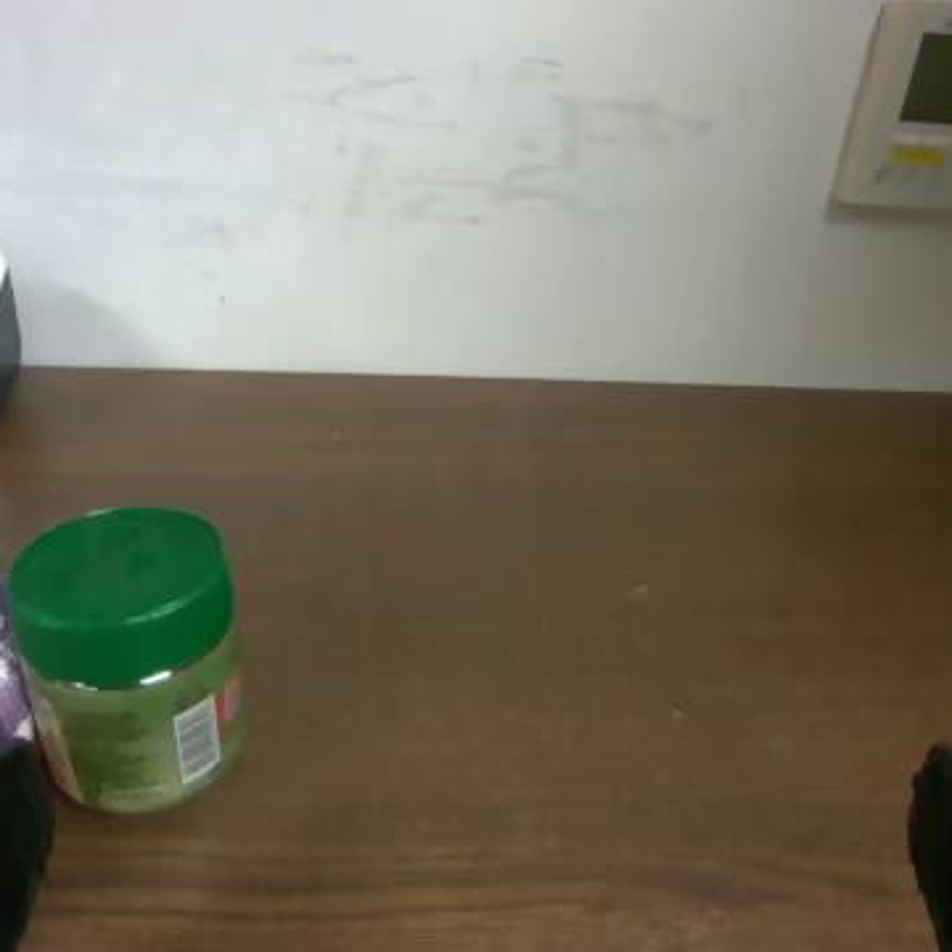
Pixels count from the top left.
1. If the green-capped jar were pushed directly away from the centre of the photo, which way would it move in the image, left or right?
left
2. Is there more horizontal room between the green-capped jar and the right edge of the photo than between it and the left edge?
yes
